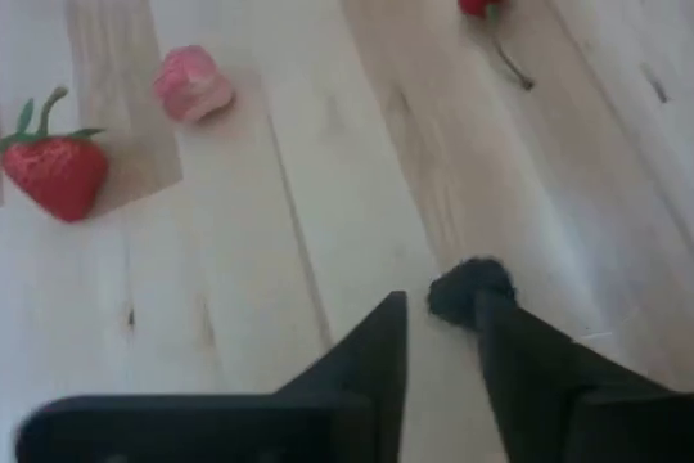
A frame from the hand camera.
1. Which way should the end effector shift to line up with the strawberry at (57, 165), left or right?
A. left
B. right
A
2. Are the gripper fingertips closer than 8.7cm to the stem at (59, 91)?
A. No
B. Yes
A
3. What is the remaining forward travel for the fingers to reach the strawberry at (57, 165)?
A. 6cm
B. 14cm
A
